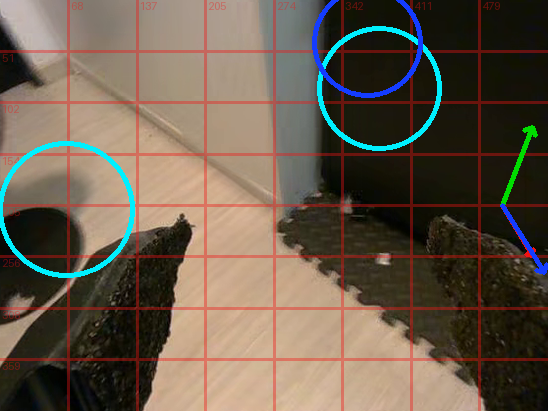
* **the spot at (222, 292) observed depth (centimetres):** 89.0
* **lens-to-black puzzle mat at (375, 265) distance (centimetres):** 87.4
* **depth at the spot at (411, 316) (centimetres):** 79.8
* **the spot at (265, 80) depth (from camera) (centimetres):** 71.9
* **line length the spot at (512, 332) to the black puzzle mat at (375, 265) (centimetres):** 82.8
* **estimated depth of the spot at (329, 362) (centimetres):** 77.8
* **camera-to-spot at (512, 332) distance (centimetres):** 7.3
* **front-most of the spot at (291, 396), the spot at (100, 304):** spot at (100, 304)
